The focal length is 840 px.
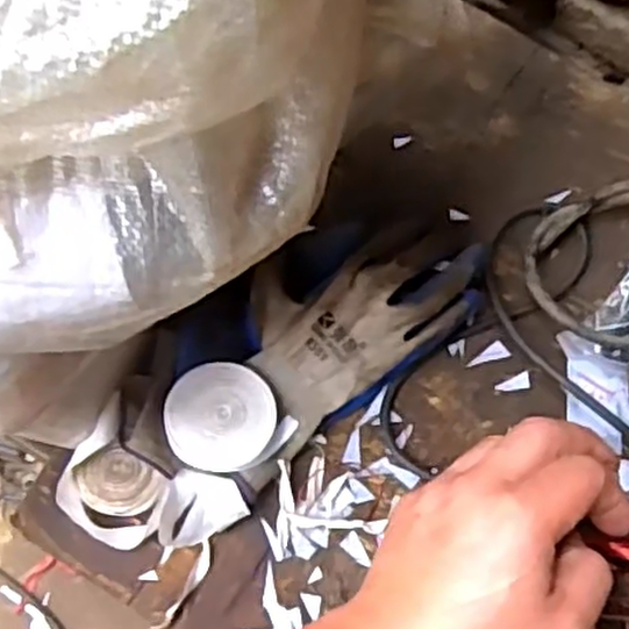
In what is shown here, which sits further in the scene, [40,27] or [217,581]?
[217,581]

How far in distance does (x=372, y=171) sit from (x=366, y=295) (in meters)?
0.097

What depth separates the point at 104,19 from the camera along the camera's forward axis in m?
0.217

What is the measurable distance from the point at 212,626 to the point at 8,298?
0.289 metres

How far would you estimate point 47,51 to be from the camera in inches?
8.53

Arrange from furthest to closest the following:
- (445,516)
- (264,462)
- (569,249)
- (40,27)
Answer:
(569,249), (264,462), (445,516), (40,27)

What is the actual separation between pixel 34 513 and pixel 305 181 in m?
0.320

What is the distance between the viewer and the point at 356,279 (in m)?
0.528

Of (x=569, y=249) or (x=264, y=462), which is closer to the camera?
(x=264, y=462)

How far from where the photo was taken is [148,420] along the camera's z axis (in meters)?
0.490

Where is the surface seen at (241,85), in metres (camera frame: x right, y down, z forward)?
(-0.020, -0.060, 0.237)

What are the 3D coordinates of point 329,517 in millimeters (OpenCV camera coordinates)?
(10, 130, 523)

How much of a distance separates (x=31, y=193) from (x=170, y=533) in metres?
0.284

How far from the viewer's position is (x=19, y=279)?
0.287m

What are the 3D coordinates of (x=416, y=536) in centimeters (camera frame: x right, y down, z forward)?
(4.1, 8.9, 32.9)

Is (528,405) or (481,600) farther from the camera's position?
(528,405)

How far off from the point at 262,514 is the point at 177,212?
279 millimetres

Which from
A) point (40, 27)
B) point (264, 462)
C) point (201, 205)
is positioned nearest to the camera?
point (40, 27)

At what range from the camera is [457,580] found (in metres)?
0.307

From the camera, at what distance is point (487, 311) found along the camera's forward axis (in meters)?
0.558

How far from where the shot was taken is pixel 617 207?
22.91 inches

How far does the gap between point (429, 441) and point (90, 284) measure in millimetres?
302

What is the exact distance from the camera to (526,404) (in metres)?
0.551
